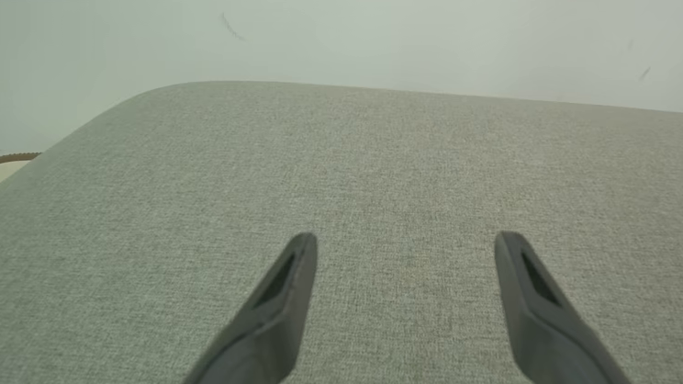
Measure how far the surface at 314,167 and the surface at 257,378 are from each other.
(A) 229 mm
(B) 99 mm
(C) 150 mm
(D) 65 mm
(A)
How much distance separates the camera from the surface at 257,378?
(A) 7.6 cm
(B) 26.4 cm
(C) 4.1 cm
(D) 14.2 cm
(A)
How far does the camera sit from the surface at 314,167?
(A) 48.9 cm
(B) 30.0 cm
(B)
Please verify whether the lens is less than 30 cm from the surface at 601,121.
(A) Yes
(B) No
(B)
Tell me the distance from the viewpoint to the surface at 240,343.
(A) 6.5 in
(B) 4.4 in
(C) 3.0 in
(C)
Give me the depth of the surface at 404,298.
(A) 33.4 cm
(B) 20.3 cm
(B)
